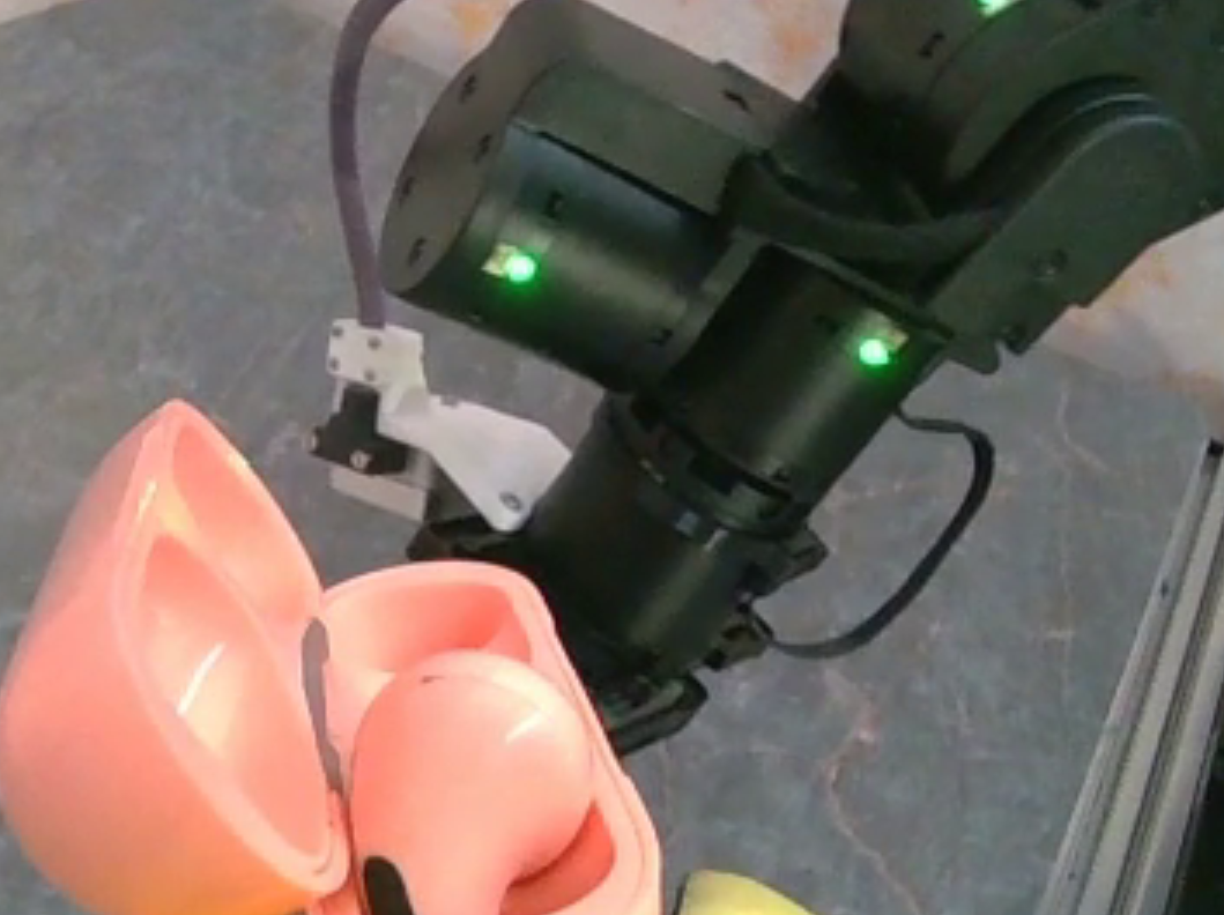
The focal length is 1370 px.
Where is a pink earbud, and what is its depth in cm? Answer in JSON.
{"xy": [473, 753], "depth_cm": 7.8}
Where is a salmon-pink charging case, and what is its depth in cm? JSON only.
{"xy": [157, 760], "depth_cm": 6.7}
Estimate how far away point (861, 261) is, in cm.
27.6
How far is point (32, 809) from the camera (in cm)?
7.2
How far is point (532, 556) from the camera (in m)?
0.344
